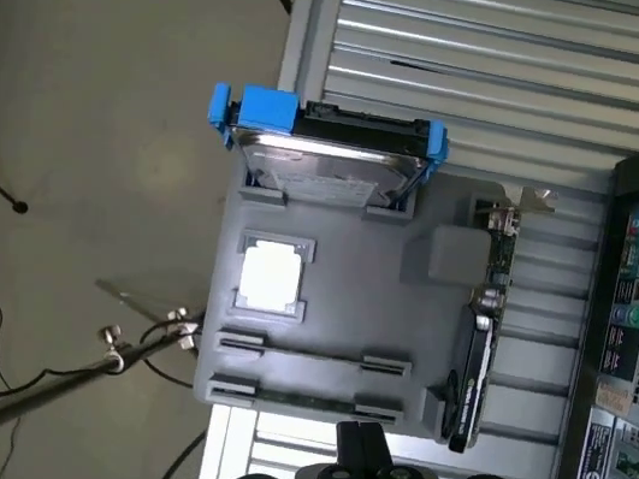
Seen from the camera, the square processor chip at x=268, y=276 lies at a depth of 35.7 centimeters.
Looking through the camera, the ram at x=300, y=397 is about 36.0 centimeters away.
Between the hard drive at x=323, y=163 and pixel x=208, y=51, the one that lies farther from the camera is pixel x=208, y=51.
Seen from the camera, the grey holder at x=347, y=301 lies at a depth of 36.8 centimeters.
Depth-wise, pixel x=74, y=206 exceeds pixel x=341, y=82 by 84.6 centimeters.
From where the picture was taken, pixel x=596, y=184 is about 38.1 centimeters away.
